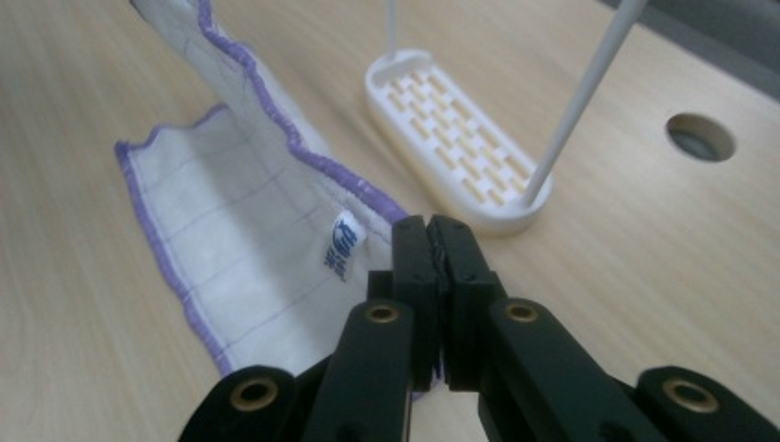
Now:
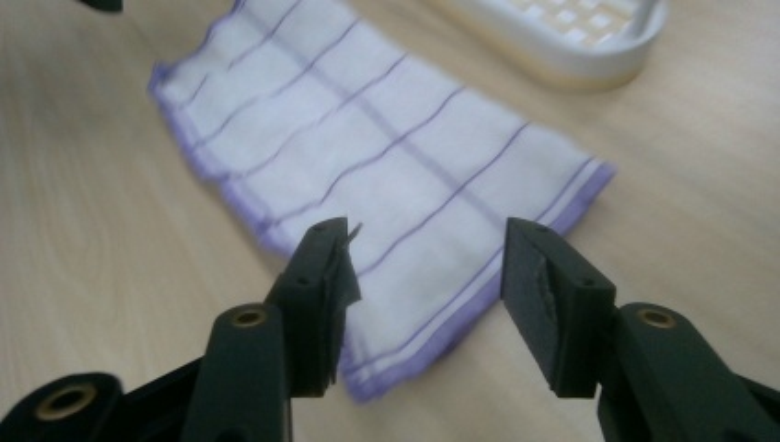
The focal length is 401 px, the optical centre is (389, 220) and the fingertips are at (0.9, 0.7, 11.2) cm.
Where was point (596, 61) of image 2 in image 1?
[495, 222]
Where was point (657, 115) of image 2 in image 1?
[535, 266]
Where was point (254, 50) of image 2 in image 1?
[231, 149]
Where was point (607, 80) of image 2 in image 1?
[503, 233]
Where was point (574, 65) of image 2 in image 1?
[480, 221]
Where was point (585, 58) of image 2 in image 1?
[487, 218]
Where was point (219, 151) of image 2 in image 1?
[183, 252]
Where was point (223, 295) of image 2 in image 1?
[145, 402]
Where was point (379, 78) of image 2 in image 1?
[330, 199]
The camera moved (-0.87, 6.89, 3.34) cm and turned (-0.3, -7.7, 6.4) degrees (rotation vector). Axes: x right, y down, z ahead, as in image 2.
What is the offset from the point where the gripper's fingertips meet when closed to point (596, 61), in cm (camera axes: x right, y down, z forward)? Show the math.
Match in image 1: (495, 222)
Lens distortion: small
Corrected for the turn = (495, 222) rotated by (0.3, 7.7, -6.4) degrees = (554, 204)
Parallax in y = 204 - 61 = 143 px
Pixels from centre = 204 - 220 = -16 px
Depth = (focal length × move down - pixels from centre × move ahead) / parallax = (401 × 6.89 - (-16) × 3.34) / 143 = (2762.89 - (-53.44)) / 143 = 2816.33 / 143 = 19.7 cm
Right of the camera ≈ 10.3 cm
Down from the camera ≈ -7.9 cm
Offset = (right, down, depth) - fingertips = (10.3, -7.9, 19.7) - (0.9, 0.7, 11.2) = (9.4, -8.6, 8.5) cm
Between the fingers? no
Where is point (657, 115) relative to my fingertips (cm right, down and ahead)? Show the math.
Match in image 1: (535, 266)
Lens distortion: small
Corrected for the turn = (535, 266) rotated by (0.3, 7.7, -6.4) degrees = (604, 246)
Parallax in y = 246 - 115 = 131 px
Pixels from centre = 246 - 220 = 26 px
Depth = (focal length × move down - pixels from centre × move ahead) / parallax = (401 × 6.89 - 26 × 3.34) / 131 = (2762.89 - 86.84) / 131 = 2676.05 / 131 = 20.4 cm
Right of the camera ≈ 13.8 cm
Down from the camera ≈ -5.4 cm
Offset = (right, down, depth) - fingertips = (13.8, -5.4, 20.4) - (0.9, 0.7, 11.2) = (12.9, -6.1, 9.2) cm
Between the fingers? no
